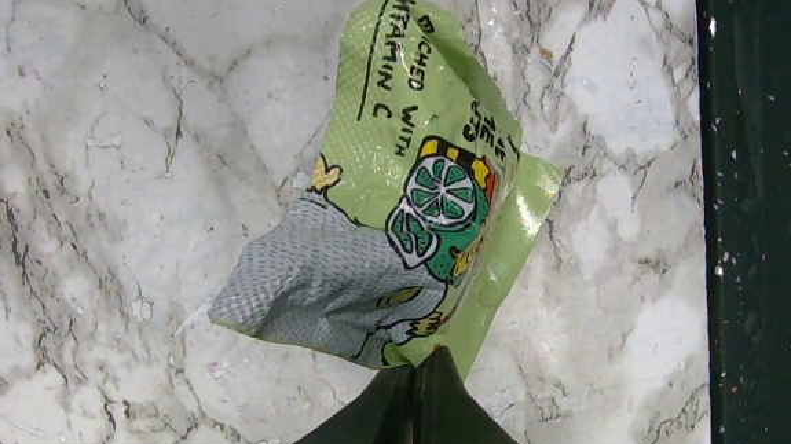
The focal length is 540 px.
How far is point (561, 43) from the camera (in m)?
0.194
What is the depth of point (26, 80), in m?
0.177
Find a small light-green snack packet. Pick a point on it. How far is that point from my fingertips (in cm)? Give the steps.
Where the fingertips would meet: pixel (419, 358), depth: about 14.9 cm
Small light-green snack packet: pixel (395, 257), depth: about 10.6 cm
Ahead = object depth - fingertip depth = 10.6 - 14.9 = -4.3 cm
Right of the fingertips: about -0.3 cm
Down from the fingertips: about -2.5 cm
Distance = sqrt(ahead^2 + right^2 + down^2) = sqrt((-4.3)^2 + (-0.3)^2 + (-2.5)^2) = 5.0 cm
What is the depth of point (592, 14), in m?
0.194
